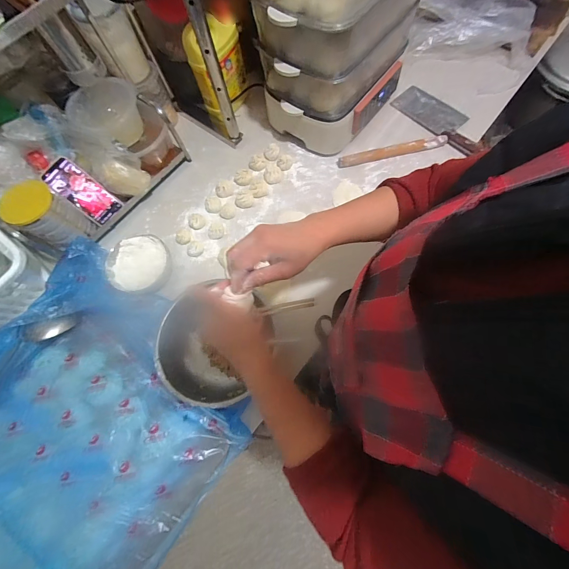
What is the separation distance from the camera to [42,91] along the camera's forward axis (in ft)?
2.174

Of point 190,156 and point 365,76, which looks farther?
point 190,156

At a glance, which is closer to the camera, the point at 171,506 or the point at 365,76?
the point at 171,506

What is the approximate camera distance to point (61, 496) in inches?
21.33

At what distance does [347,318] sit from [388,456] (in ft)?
0.379

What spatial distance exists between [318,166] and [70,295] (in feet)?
2.145

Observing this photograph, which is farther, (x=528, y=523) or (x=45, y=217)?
(x=45, y=217)

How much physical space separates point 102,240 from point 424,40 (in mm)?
1016

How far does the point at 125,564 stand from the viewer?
521 mm

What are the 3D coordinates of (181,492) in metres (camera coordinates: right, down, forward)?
(-0.188, 0.383, 0.558)

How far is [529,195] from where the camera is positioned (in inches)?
7.99

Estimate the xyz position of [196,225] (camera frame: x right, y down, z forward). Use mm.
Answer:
(-213, -147, 733)

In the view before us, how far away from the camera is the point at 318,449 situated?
0.314m

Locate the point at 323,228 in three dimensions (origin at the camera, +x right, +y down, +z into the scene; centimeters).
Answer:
(4.9, -7.0, 36.1)

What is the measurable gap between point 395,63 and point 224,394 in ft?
2.869

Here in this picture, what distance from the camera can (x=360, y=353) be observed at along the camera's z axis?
249 mm

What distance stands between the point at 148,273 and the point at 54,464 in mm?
400

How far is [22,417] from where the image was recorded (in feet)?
2.028

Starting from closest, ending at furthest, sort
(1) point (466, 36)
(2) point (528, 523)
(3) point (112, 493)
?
(2) point (528, 523) → (3) point (112, 493) → (1) point (466, 36)

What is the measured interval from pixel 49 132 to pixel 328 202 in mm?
659

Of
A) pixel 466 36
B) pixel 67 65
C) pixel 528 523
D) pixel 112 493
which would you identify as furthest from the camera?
pixel 466 36

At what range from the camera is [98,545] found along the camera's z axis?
511 mm

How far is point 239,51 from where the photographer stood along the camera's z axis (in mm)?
784
